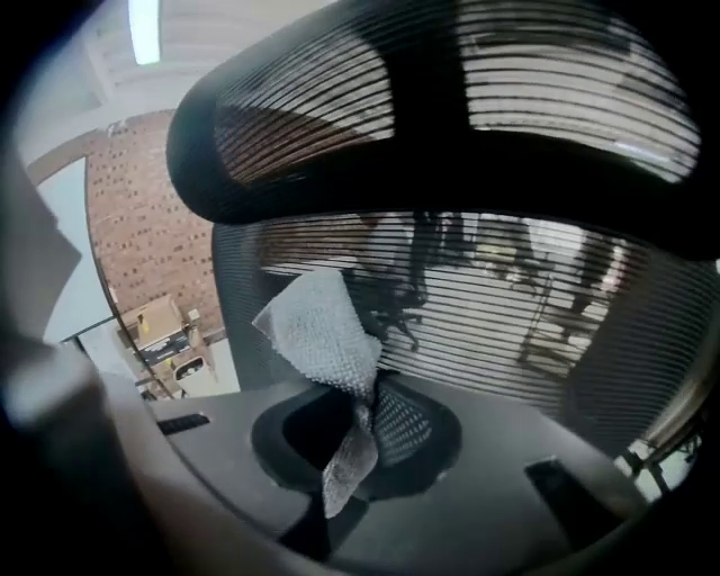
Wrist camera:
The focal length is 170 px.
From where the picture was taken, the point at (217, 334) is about 144.9cm away.
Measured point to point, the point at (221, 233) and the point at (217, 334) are 193.9cm apart.
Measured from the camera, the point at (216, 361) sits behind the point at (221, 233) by 101.2cm.
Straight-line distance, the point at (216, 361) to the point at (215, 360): 1.9cm.
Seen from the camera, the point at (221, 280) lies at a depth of 18.6cm.
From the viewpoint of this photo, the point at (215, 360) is 119.1cm away.
